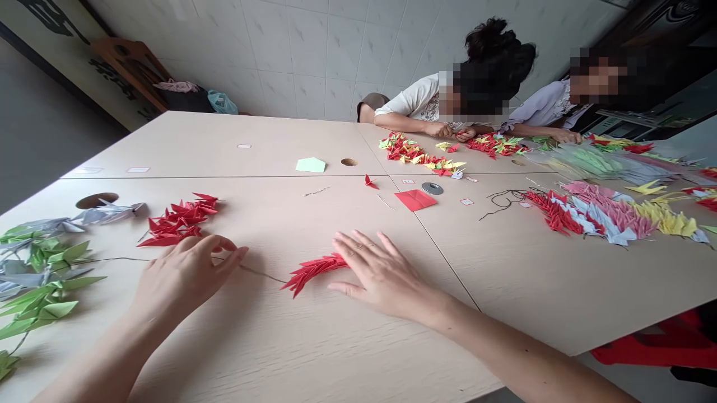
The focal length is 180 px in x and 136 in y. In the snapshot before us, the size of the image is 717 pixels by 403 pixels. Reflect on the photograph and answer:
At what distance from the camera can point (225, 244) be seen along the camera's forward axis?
26.9 centimetres

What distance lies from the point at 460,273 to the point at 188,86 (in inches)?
72.53

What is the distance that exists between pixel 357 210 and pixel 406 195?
0.153m

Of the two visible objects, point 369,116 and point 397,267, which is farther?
point 369,116

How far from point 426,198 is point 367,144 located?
1.237 feet

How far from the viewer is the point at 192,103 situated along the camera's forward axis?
1217 millimetres

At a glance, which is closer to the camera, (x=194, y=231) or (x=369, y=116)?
(x=194, y=231)

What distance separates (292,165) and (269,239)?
0.945 ft

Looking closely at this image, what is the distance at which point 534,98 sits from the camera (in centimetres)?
93.3

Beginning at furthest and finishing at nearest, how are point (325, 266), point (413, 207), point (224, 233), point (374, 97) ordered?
point (374, 97)
point (413, 207)
point (224, 233)
point (325, 266)

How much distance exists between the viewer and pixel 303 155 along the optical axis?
0.539m

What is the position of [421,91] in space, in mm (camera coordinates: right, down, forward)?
(292, -620, 743)

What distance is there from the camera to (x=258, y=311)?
22.9cm

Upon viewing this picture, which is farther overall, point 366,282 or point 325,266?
point 325,266

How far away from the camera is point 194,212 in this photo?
319 mm

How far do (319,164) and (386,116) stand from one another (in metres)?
0.546

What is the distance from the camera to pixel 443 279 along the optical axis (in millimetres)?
300

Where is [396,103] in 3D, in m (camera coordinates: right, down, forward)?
(0.190, -0.566, 0.760)

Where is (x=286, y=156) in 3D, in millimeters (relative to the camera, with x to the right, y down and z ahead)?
(-195, -178, 519)

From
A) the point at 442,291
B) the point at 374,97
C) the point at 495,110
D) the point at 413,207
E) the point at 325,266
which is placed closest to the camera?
the point at 442,291

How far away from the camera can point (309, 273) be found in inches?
10.01

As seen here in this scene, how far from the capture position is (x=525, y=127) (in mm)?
1014

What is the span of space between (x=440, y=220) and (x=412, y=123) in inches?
25.53
